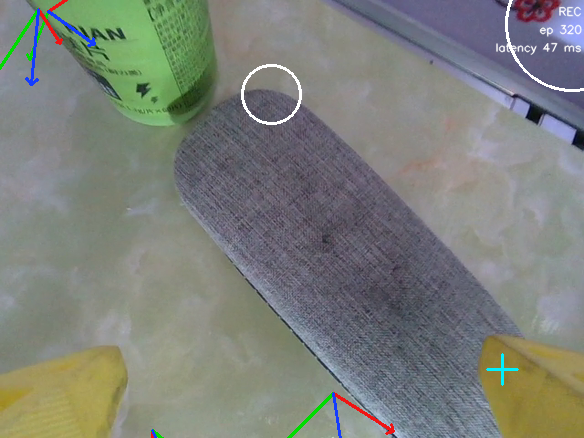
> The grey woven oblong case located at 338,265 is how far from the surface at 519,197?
From the surface at 519,197 to the grey woven oblong case located at 338,265 it is 10.5 cm.
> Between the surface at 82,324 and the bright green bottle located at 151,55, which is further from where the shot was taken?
Out of the bright green bottle located at 151,55 and the surface at 82,324, the one further from the camera is the surface at 82,324.
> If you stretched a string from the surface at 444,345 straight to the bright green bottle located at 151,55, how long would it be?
distance from the surface at 444,345 to the bright green bottle located at 151,55 is roughly 13.6 cm
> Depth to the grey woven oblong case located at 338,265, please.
The distance from the camera to the grey woven oblong case located at 338,265 is 12.7 cm.
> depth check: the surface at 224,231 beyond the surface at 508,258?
no
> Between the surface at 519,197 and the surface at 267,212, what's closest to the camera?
Weighing the surface at 519,197 against the surface at 267,212 for camera distance, the nearer is the surface at 267,212.
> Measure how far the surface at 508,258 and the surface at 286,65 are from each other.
The 3D distance between the surface at 508,258 and the surface at 286,65 comes to 13.7 cm.
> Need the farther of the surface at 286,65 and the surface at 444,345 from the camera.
For the surface at 286,65 versus the surface at 444,345, the deeper object is the surface at 286,65.
